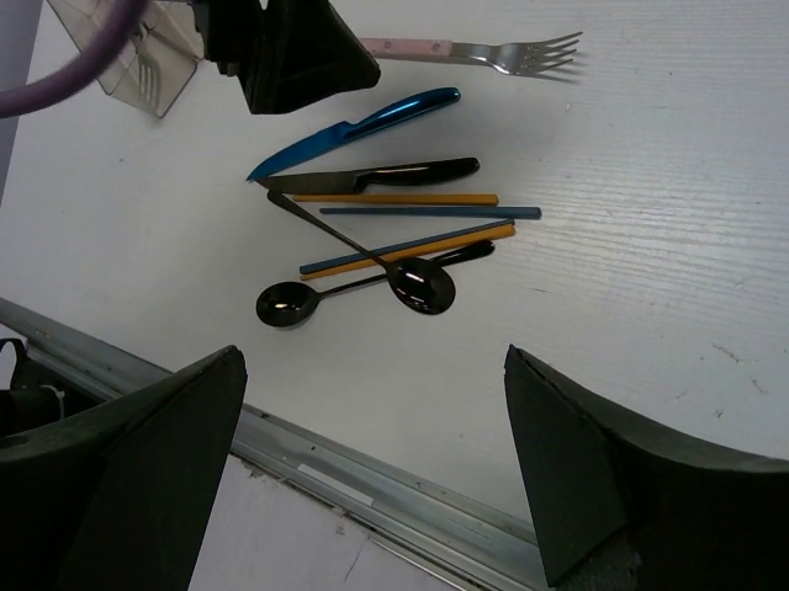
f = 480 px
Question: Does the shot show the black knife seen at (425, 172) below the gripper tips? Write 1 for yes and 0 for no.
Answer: 0.

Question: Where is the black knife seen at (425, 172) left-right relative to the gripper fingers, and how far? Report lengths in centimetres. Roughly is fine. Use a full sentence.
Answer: The left-right offset of the black knife seen at (425, 172) with respect to the end effector is 3cm right.

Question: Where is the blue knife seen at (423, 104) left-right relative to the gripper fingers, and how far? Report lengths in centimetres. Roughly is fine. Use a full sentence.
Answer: The left-right offset of the blue knife seen at (423, 104) with respect to the end effector is 3cm right.

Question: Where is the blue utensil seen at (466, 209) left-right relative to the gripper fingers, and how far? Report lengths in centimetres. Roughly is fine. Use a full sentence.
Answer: The left-right offset of the blue utensil seen at (466, 209) with respect to the end effector is 6cm right.

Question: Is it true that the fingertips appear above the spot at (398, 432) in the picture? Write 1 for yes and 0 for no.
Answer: 1.

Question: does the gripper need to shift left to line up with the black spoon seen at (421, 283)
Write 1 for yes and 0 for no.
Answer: 0

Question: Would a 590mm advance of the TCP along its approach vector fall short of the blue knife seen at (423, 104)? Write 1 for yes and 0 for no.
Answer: 0

